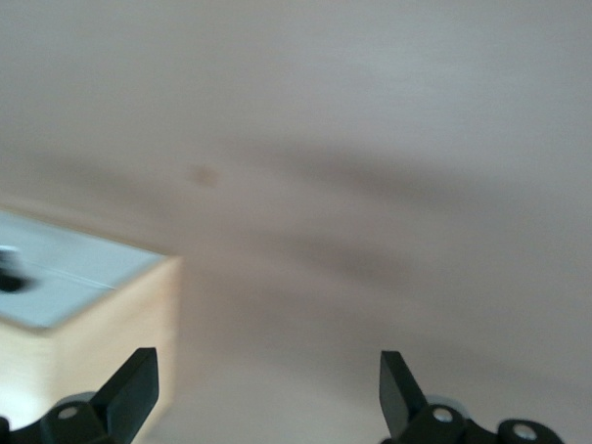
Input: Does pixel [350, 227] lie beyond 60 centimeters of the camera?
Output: nope
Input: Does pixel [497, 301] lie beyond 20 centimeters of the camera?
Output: yep
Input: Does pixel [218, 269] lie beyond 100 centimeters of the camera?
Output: nope
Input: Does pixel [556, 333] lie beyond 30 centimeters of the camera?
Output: yep
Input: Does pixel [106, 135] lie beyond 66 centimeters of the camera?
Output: nope
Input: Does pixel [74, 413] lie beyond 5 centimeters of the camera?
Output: yep
